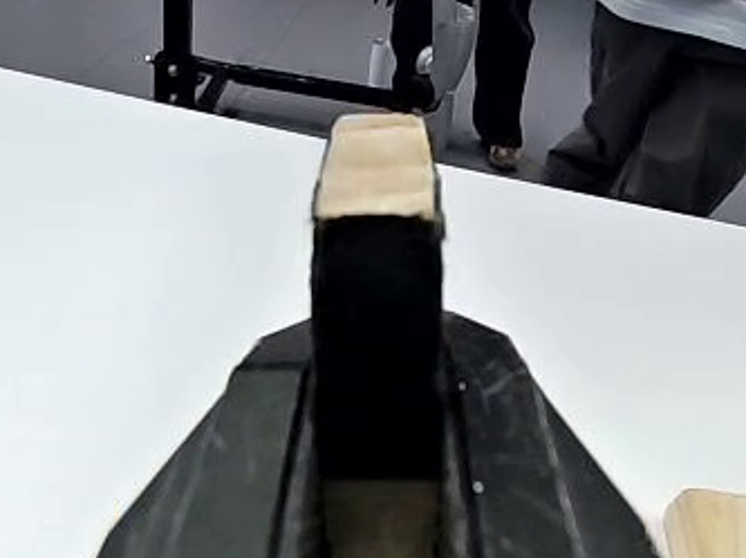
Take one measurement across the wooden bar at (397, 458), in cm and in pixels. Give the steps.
Real size ≈ 1.2 cm
Endpoints: (319, 458), (440, 458)
Apparent size = 440 - 319 = 121 px
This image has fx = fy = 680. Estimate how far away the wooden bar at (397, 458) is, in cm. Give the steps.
Distance = focal length · real size / apparent size = 680 · 1.2 / 121 = 6.7 cm
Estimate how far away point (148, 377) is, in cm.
24.4
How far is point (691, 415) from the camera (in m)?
0.286
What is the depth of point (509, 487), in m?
0.061
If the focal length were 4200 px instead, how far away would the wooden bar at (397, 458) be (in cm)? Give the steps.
Distance = focal length · real size / apparent size = 4200 · 1.2 / 121 = 41.7 cm
